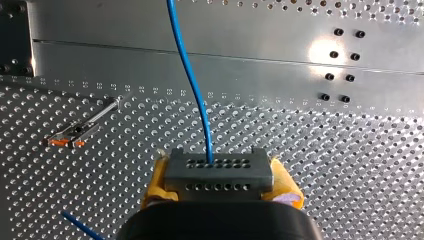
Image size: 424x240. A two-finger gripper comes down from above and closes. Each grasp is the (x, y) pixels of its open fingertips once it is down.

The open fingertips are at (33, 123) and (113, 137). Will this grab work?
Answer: Yes

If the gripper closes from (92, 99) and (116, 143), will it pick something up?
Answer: No

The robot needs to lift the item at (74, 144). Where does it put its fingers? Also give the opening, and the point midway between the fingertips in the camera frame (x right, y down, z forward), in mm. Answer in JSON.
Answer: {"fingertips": [[69, 154], [80, 112]], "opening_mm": 50, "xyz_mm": [-144, 6, 314]}

